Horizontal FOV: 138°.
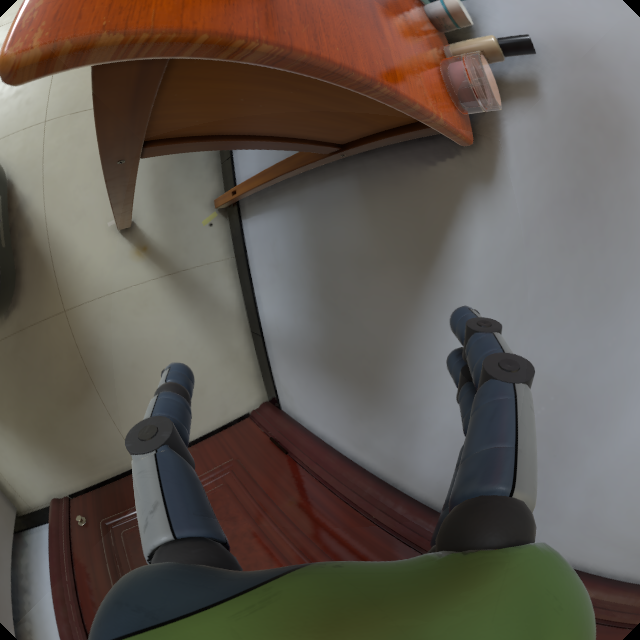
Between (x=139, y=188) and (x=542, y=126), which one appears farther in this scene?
(x=139, y=188)

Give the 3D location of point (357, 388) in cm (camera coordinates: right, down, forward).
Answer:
(8.5, 15.6, 58.7)

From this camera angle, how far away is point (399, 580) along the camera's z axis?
2.2cm

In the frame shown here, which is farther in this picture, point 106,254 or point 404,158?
point 106,254

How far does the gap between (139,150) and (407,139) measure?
321 mm

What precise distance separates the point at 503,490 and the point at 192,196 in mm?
899

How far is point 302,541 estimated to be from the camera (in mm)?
482

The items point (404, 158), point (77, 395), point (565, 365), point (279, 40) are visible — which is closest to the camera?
point (279, 40)

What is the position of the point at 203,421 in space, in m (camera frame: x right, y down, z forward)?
(-0.430, 0.374, 0.866)

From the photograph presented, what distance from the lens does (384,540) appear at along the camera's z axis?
1.515 ft

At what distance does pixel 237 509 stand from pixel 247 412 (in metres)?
0.44

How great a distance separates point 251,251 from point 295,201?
276 mm

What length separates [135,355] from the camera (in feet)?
2.22

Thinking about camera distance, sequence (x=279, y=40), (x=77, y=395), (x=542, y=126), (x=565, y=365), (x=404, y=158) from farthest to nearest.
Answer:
(x=77, y=395)
(x=404, y=158)
(x=565, y=365)
(x=542, y=126)
(x=279, y=40)

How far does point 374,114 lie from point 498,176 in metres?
0.17

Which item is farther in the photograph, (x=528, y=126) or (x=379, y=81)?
(x=528, y=126)

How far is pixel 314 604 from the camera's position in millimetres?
18

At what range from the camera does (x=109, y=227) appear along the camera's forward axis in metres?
0.56

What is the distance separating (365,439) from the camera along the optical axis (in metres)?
0.63

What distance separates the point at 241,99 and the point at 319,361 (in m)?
0.59

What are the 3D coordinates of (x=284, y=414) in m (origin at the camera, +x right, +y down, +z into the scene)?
(-0.134, 0.357, 0.955)

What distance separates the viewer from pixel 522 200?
227 millimetres

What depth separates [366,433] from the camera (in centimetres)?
61.8
